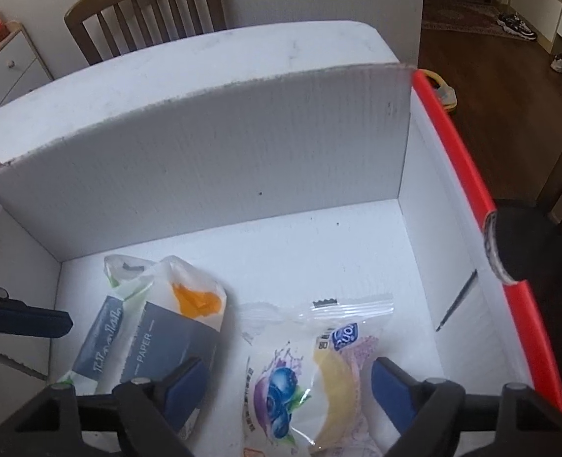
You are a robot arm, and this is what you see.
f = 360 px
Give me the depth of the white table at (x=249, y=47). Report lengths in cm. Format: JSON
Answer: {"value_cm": 41.4}
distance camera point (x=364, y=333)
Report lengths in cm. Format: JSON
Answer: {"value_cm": 16.1}
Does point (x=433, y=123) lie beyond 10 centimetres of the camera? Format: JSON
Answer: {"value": true}
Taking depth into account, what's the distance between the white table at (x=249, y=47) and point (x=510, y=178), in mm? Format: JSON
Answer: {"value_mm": 1161}
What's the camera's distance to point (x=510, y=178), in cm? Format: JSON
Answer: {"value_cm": 117.0}
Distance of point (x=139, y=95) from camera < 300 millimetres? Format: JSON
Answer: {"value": false}
